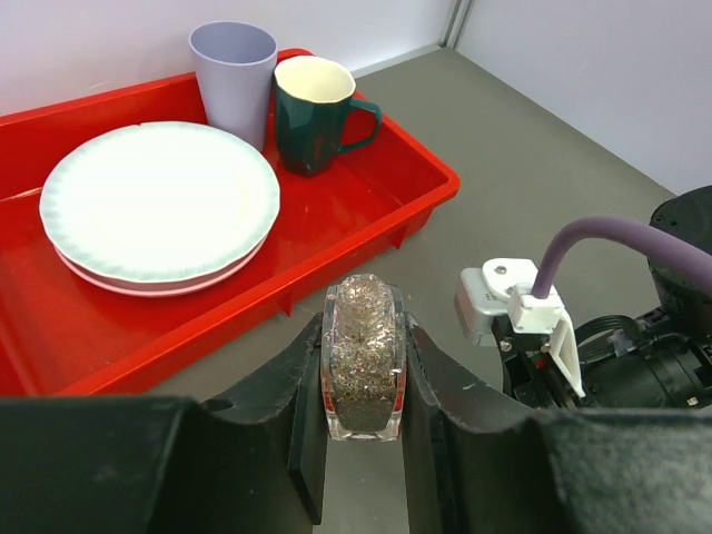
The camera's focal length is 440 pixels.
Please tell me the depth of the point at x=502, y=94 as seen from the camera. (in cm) Roughly 73.7cm
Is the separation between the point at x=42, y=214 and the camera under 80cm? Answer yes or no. Yes
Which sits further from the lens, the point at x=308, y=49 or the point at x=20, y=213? The point at x=308, y=49
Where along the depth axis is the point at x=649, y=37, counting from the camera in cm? Roughly 61.4cm
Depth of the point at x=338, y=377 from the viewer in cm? Roughly 10.3cm
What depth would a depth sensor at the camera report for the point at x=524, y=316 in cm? Roughly 19.8cm
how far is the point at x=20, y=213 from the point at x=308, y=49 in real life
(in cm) Roughly 41.9cm
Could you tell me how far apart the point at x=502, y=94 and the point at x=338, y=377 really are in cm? Roughly 75.2cm
